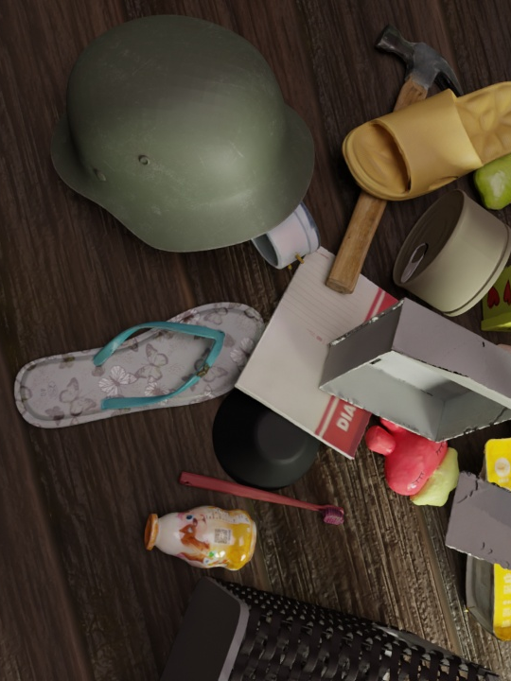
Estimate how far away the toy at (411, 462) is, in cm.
99.2
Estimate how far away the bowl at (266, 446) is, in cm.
93.1
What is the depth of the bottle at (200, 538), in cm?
88.7
